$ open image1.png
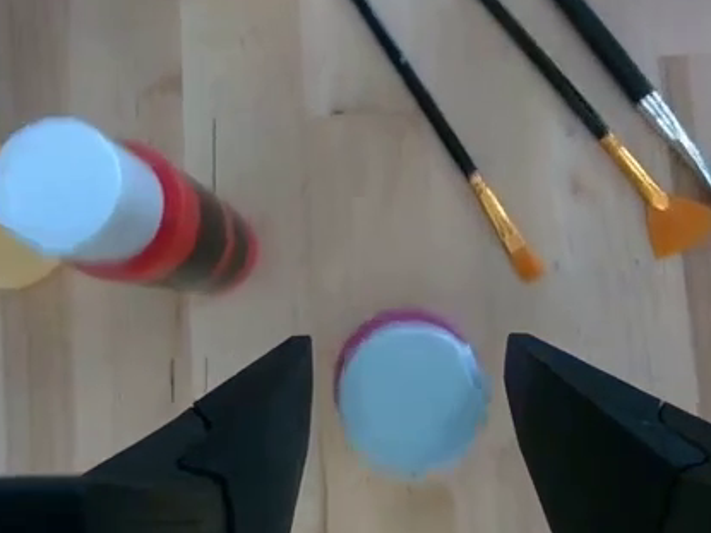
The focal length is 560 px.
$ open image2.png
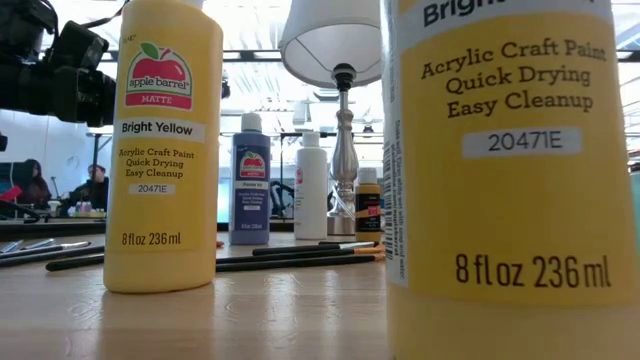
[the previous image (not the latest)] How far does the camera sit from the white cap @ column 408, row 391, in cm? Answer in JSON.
{"value_cm": 10.0}

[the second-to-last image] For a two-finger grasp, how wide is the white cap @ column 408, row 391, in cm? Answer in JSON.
{"value_cm": 2.7}

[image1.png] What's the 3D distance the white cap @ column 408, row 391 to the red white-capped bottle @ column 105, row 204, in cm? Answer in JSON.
{"value_cm": 6.7}

